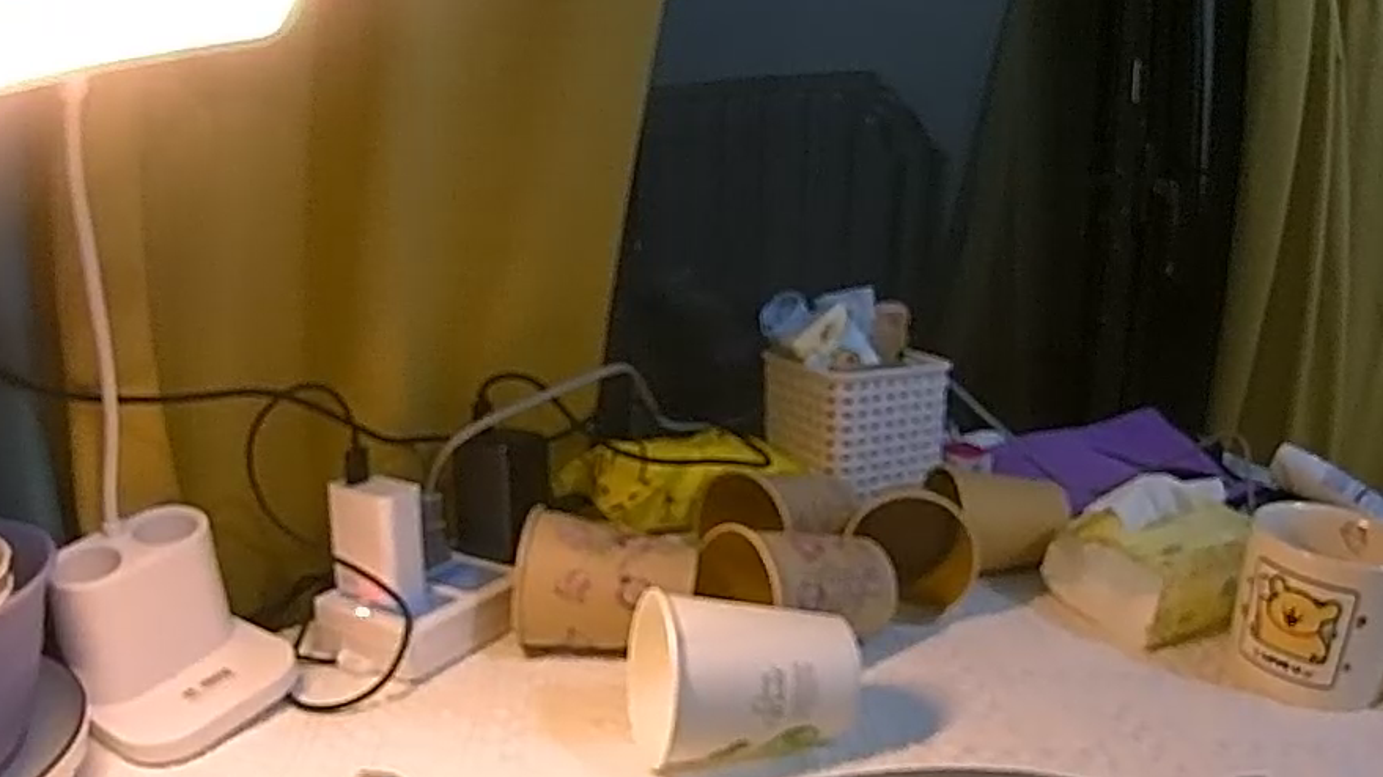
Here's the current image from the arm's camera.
- range to the white paper cup at (718, 675): 357 millimeters
- range to the desk lamp at (167, 661): 364 millimeters
- the white paper cup at (718, 675) longest dimension: 96 millimeters
- breadth of the white paper cup at (718, 675): 60 millimeters
